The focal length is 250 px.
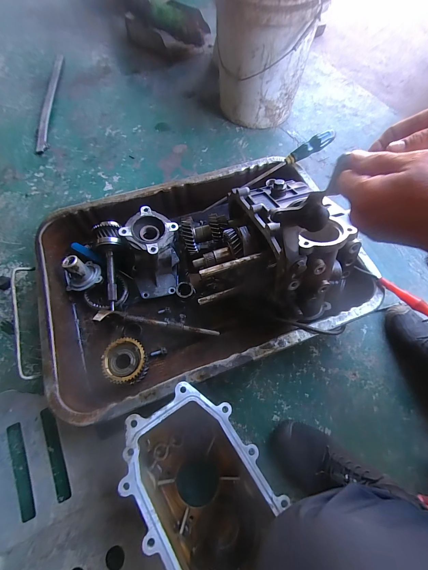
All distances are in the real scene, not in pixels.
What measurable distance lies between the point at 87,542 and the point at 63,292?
419 mm

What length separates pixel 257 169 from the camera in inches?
24.76

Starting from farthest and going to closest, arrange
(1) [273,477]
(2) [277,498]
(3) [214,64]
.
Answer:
(3) [214,64] > (1) [273,477] > (2) [277,498]

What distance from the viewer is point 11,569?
1.252 ft

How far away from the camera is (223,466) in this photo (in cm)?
43.0

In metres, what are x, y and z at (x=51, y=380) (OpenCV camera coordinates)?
(-0.262, 0.154, 0.406)

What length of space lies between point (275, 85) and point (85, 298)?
769 mm

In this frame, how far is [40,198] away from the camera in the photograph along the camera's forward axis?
685 millimetres

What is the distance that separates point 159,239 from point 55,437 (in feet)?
1.346

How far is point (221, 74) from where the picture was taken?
2.361ft

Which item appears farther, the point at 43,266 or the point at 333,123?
the point at 333,123

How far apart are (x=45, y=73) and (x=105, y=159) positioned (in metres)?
0.501

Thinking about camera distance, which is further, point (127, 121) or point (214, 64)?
point (214, 64)

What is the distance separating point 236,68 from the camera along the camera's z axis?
2.258 feet

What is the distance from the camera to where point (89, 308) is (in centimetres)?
54.6

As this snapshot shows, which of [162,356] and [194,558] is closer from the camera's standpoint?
[194,558]

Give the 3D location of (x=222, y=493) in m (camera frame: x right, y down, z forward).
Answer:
(0.014, 0.342, 0.413)

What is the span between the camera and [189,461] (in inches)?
17.04

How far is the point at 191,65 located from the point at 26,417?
4.105 ft

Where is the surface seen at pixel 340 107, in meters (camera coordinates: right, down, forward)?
(0.451, -0.633, 0.895)

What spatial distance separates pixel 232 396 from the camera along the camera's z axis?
49.7cm

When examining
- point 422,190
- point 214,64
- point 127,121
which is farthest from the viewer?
point 214,64

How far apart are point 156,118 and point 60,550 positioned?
1.060m
